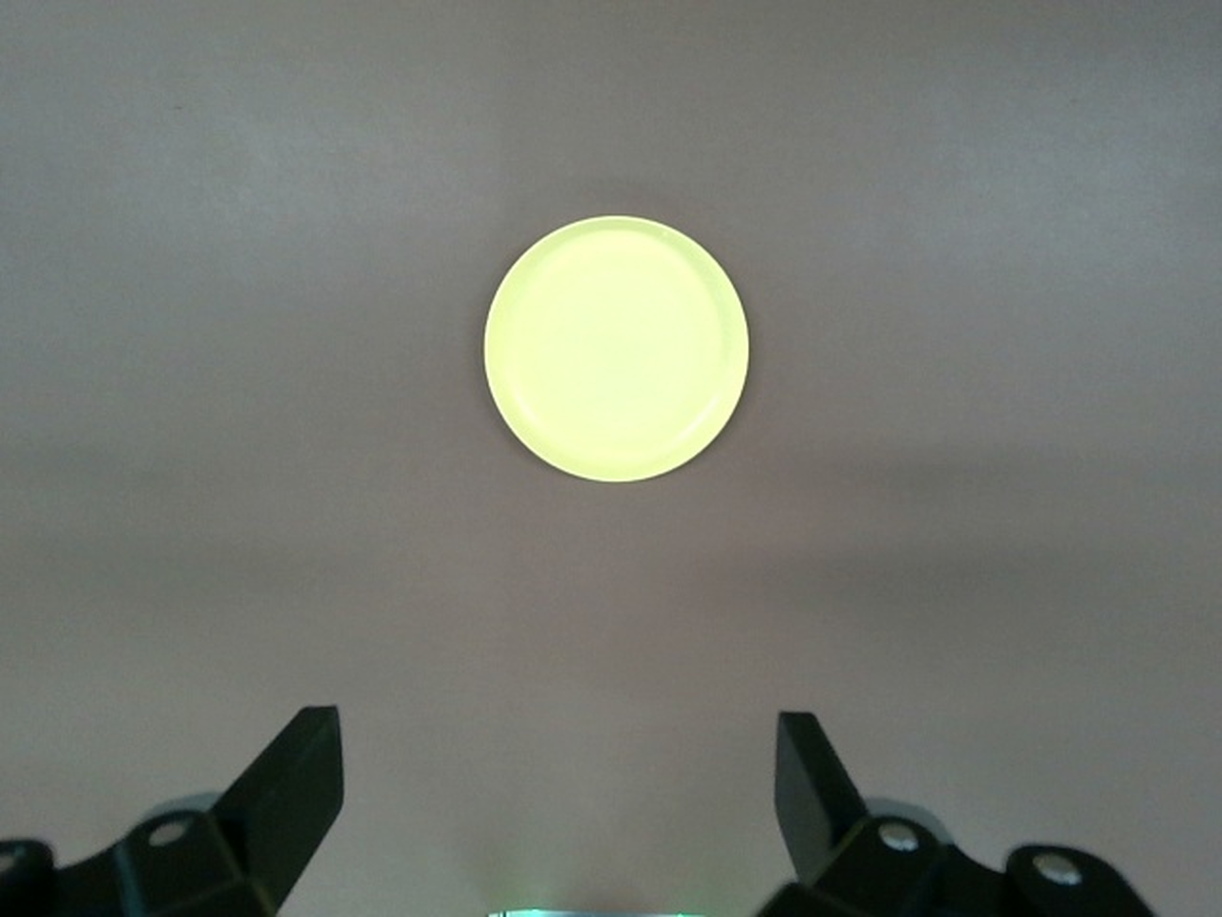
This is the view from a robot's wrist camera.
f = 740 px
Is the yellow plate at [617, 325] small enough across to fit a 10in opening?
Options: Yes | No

Yes

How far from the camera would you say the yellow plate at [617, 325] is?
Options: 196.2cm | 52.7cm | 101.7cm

52.7cm

